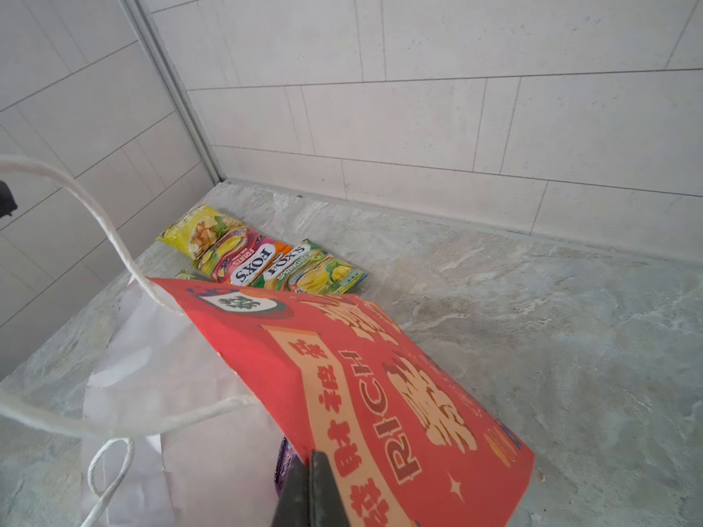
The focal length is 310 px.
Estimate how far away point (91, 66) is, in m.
0.614
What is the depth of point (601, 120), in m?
0.362
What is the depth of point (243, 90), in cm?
63.4
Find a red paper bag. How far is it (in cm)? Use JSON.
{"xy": [432, 467], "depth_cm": 15.1}
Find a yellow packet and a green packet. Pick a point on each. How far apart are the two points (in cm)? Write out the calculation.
Yellow packet: pixel (205, 224), depth ≈ 63.9 cm
Green packet: pixel (307, 271), depth ≈ 49.8 cm
Offset in the image plane ≈ 23.1 cm
Depth offset = 63.9 - 49.8 = 14.1 cm
Total distance = √(offset in the image plane² + depth offset²) = √(23.1² + 14.1²) = 27.1 cm
